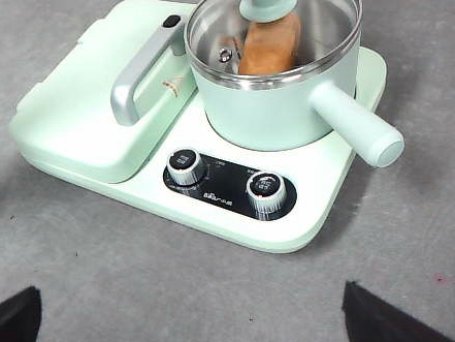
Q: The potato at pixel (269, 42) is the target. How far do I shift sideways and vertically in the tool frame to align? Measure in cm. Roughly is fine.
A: 7 centimetres right and 4 centimetres up
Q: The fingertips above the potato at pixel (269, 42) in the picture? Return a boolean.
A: false
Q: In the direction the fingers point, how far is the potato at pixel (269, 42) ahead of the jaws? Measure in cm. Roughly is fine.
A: approx. 32 centimetres
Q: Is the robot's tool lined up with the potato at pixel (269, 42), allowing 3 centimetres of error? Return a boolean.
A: false
